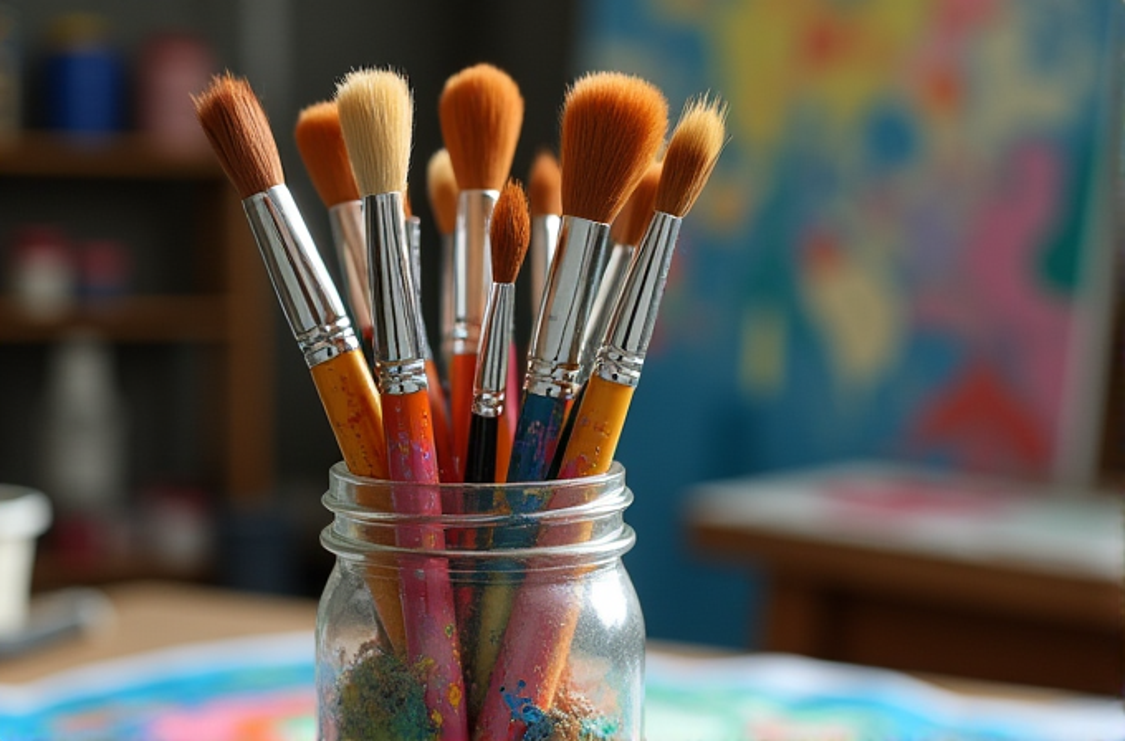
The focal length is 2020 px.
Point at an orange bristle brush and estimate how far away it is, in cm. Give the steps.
Pixel: (478, 184)
Edge pixels: (459, 468), (485, 65)
Apparent size = √((485 − 459)² + (468 − 65)²) = 404 px
Real size ≈ 10.1 cm
Distance from the camera = focal length × real size ÷ apparent size = 2020 × 10.1 ÷ 404 = 50.5 cm
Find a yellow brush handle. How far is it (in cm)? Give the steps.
Pixel: (363, 460)
Edge pixels: (343, 354), (399, 652)
Apparent size = √((399 − 343)² + (652 − 354)²) = 303 px
Real size ≈ 7.2 cm
Distance from the camera = focal length × real size ÷ apparent size = 2020 × 7.2 ÷ 303 = 48.0 cm
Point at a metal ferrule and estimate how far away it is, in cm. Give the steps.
Pixel: (392, 298)
Edge pixels: (381, 194), (402, 392)
Apparent size = √((402 − 381)² + (392 − 194)²) = 199 px
Real size ≈ 4.6 cm
Distance from the camera = focal length × real size ÷ apparent size = 2020 × 4.6 ÷ 199 = 46.7 cm
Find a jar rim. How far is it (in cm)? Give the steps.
Pixel: (480, 487)
Edge pixels: (328, 477), (622, 480)
Apparent size = √((622 − 328)² + (480 − 477)²) = 294 px
Real size ≈ 7.1 cm
Distance from the camera = focal length × real size ÷ apparent size = 2020 × 7.1 ÷ 294 = 48.8 cm
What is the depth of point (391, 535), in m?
0.472
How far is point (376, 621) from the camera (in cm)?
47.5
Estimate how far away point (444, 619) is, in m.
0.468
